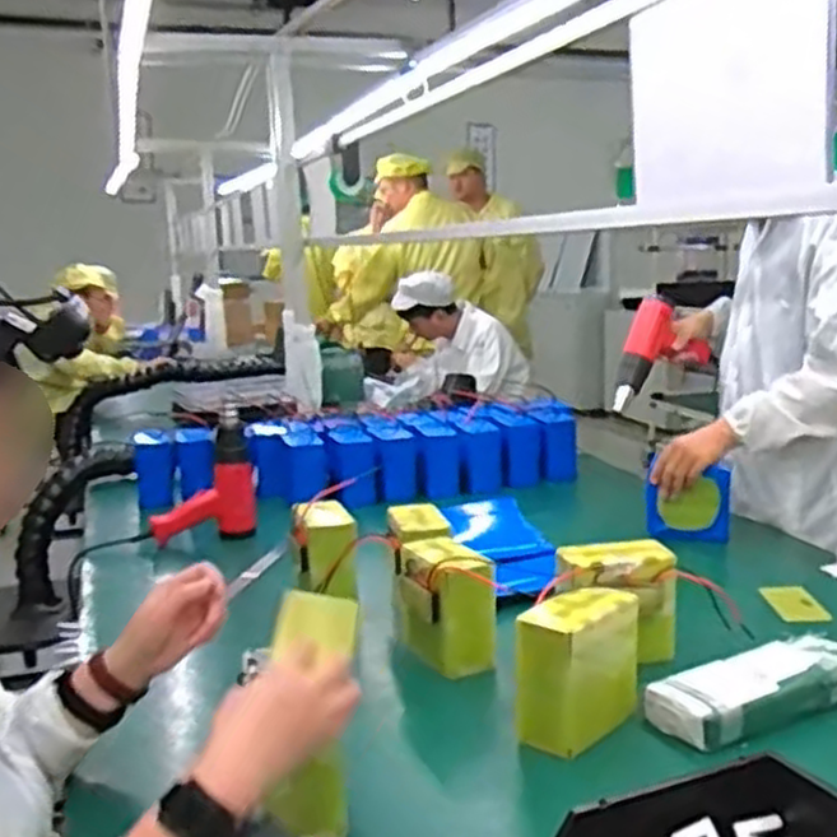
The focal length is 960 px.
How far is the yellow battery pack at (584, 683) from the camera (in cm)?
107.9
